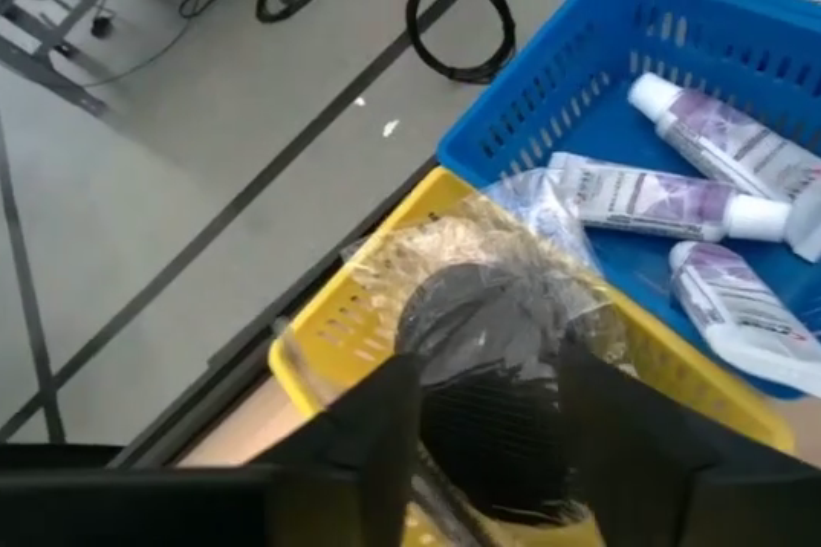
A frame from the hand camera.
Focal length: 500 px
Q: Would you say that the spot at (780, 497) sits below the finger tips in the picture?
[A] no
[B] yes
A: B
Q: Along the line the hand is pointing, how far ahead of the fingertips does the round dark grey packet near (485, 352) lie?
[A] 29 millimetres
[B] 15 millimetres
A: B
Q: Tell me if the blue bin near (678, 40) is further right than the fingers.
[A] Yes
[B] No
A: A
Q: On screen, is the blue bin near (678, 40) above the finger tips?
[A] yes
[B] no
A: A
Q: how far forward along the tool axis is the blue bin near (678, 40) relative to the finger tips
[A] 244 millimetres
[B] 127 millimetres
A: B
